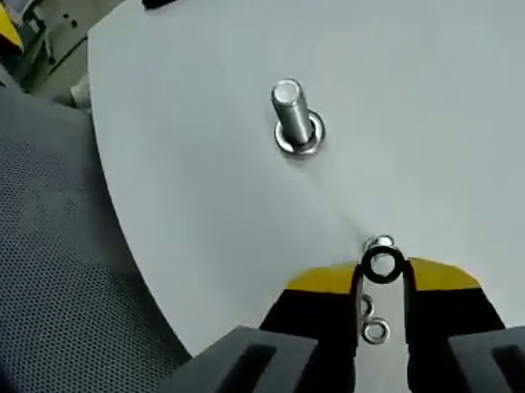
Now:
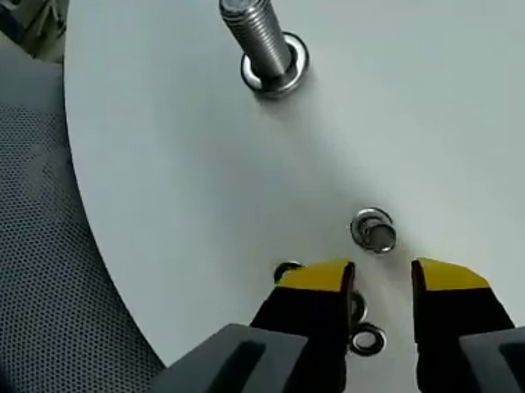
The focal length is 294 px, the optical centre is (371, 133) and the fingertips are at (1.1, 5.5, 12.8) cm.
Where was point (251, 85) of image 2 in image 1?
[284, 149]
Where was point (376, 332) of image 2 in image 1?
[383, 324]
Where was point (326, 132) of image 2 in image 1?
[341, 185]
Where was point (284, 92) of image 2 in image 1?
[307, 154]
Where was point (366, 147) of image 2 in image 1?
[370, 194]
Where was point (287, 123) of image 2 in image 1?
[310, 179]
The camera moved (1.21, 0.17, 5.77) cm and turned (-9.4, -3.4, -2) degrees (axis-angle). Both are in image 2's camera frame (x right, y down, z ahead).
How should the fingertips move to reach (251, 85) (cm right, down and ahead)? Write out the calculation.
In image 1: (284, 149)
Lens distortion: too large to triangulate
Depth ≈ 13.6 cm
Right of the camera ≈ -6.0 cm
Down from the camera ≈ -2.4 cm
From the fingertips = (right, down, depth) − fingertips = (-6.0, -2.4, 13.6) − (1.1, 5.5, 12.8) = (-7.1, -7.9, 0.8) cm
If I closed now, would that point be between the fingertips? no
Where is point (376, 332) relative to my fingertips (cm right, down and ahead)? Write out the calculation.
In image 1: (383, 324)
Lens distortion: too large to triangulate
Depth ≈ 11.8 cm
Right of the camera ≈ 0.2 cm
Down from the camera ≈ 9.7 cm
From the fingertips = (right, down, depth) − fingertips = (0.2, 9.7, 11.8) − (1.1, 5.5, 12.8) = (-0.9, 4.2, -1.0) cm
If I closed now, would that point be between the fingertips? no
